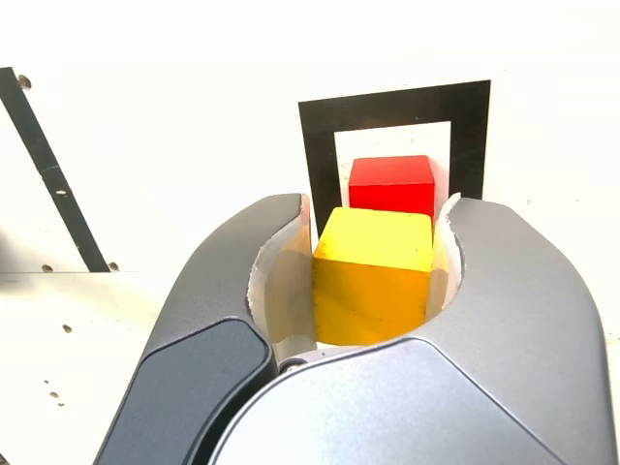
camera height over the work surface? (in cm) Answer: 20.9
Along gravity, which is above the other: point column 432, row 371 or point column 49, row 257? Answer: point column 432, row 371
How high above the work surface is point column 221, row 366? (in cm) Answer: 16.7
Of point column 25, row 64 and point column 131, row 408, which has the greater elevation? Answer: point column 131, row 408
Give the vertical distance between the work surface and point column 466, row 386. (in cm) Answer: 16.9
